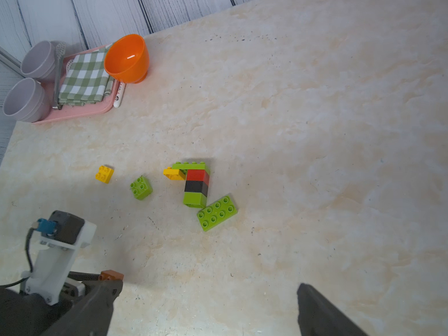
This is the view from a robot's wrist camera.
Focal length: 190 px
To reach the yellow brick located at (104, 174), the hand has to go left.
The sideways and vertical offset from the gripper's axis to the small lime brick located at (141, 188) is 12.4 centimeters to the left and 9.0 centimeters down.
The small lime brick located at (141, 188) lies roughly 29.9 centimeters from the fingertips.
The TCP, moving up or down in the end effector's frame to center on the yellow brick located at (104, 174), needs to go 9.0 centimeters down.
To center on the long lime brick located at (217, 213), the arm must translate right.
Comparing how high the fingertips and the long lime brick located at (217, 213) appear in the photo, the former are lower.
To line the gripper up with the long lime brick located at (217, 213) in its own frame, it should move 1.7 centimeters to the right and 10.3 centimeters down.
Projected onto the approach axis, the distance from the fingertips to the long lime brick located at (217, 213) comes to 20.2 centimeters.
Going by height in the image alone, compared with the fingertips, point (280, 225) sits higher.
